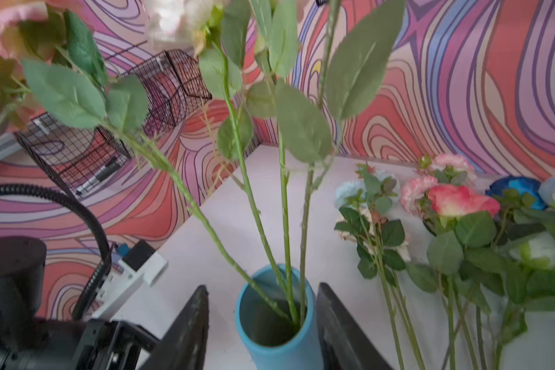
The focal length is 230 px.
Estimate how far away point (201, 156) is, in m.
0.762
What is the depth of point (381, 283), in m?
0.382
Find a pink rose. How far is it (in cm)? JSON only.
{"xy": [455, 201], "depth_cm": 36.7}
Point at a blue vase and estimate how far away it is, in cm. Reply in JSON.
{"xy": [281, 349], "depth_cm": 17.2}
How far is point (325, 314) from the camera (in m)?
0.084
